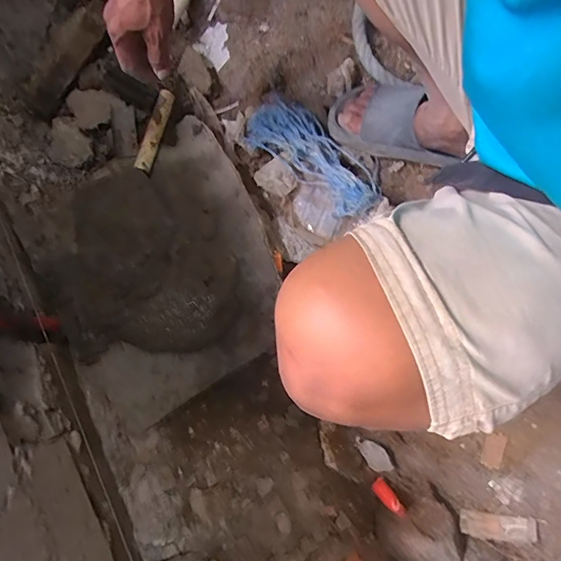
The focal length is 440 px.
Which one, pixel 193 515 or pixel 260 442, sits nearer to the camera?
pixel 193 515

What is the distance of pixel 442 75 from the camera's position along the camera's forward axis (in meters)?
0.488

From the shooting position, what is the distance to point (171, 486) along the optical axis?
610 mm

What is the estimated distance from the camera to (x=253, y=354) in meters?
0.639

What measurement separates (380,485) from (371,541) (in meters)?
0.093

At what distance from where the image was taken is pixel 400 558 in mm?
601

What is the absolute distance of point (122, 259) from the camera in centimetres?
63.2

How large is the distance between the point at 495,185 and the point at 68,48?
0.736 metres

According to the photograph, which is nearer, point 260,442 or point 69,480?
point 69,480

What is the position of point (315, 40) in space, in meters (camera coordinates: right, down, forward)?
(0.062, -0.428, 0.784)

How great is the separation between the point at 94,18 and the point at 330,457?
82.6 centimetres

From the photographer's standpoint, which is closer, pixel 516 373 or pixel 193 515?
pixel 516 373

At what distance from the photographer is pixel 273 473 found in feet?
2.092

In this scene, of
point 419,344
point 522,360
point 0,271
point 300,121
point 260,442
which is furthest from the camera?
point 300,121

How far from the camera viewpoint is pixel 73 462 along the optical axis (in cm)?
51.4

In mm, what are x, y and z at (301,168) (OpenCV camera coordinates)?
(34, -181, 707)

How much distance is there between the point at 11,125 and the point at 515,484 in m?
0.966

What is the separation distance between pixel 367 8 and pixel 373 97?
235 mm

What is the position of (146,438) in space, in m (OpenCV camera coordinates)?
(-0.195, 0.229, 0.625)

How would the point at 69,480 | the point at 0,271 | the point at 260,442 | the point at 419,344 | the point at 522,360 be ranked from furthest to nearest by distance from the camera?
the point at 260,442 > the point at 0,271 > the point at 69,480 > the point at 522,360 > the point at 419,344

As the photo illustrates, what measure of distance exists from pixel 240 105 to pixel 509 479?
2.380 feet

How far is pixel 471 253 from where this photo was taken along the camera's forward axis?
281 mm

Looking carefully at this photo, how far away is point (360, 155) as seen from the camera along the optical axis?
0.731 m
